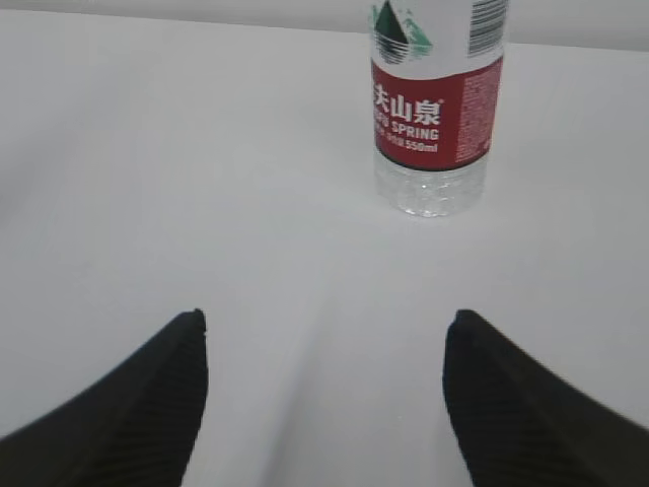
[request] How much extra depth does the spot at pixel <596, 119> have over the bottle seen at <435, 111>? [cm]
[reply] 11cm
[request] How much extra depth does the spot at pixel <300, 141> have over the spot at pixel <143, 227>? [cm]
[reply] 5cm
[request] How much extra depth does the spot at pixel <80, 194> have over the spot at pixel <225, 464>? [cm]
[reply] 13cm
[request] How much extra depth does the spot at pixel <232, 249> have over the spot at pixel <351, 353>? [cm]
[reply] 5cm
